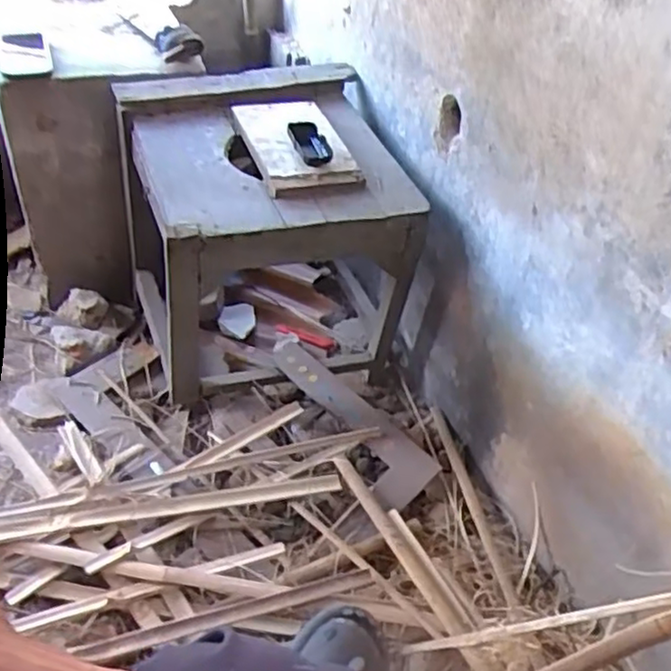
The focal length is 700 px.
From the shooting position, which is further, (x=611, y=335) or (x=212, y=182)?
(x=212, y=182)

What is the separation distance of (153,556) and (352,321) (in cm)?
65.2

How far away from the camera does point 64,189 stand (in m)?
1.382

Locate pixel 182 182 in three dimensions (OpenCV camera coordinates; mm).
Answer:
(-240, -240, 1105)

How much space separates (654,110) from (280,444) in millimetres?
807

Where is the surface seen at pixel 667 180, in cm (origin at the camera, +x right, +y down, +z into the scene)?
(36.7, -17.1, 77.7)

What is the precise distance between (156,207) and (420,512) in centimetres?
66.6

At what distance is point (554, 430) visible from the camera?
107.9cm

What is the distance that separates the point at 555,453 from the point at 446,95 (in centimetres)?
58.4

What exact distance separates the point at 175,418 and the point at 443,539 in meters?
0.520

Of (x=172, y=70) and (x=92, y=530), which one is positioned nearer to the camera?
(x=92, y=530)

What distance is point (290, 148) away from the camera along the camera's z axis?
45.96 inches

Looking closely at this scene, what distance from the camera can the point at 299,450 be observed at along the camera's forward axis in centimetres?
123.1

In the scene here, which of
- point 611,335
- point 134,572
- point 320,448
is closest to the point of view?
point 611,335

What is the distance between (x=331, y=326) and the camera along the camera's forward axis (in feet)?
4.917

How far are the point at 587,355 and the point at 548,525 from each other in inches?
12.81

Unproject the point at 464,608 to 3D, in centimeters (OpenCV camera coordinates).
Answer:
(18.7, 39.6, 102.3)

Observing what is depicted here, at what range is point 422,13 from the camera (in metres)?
1.130

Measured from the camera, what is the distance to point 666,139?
75.8 centimetres

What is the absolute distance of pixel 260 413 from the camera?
1.301 m

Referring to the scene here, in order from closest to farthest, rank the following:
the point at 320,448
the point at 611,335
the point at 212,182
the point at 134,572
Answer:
the point at 611,335, the point at 134,572, the point at 212,182, the point at 320,448

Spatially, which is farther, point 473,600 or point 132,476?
point 132,476

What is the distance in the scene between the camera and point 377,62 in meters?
1.314
